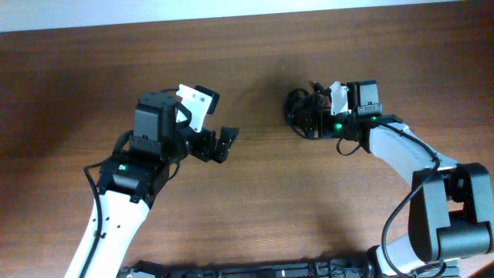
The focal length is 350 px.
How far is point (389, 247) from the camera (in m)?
0.643
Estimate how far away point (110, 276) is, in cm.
44.6
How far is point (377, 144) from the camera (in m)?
0.629
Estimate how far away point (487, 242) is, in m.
0.454
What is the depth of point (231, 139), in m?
0.689
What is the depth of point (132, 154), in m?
0.541
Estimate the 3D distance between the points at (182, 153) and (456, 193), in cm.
42.0
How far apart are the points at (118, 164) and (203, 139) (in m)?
0.172
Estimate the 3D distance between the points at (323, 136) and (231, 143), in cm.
24.8
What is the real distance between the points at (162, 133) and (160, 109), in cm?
4.5
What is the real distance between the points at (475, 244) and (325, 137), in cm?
40.8
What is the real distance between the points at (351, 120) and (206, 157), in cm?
33.0
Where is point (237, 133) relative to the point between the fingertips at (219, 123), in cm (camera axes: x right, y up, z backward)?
3.7, -2.1, 3.1
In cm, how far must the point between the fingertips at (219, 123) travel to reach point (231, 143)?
6.5
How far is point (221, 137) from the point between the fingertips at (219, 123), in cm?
9.0
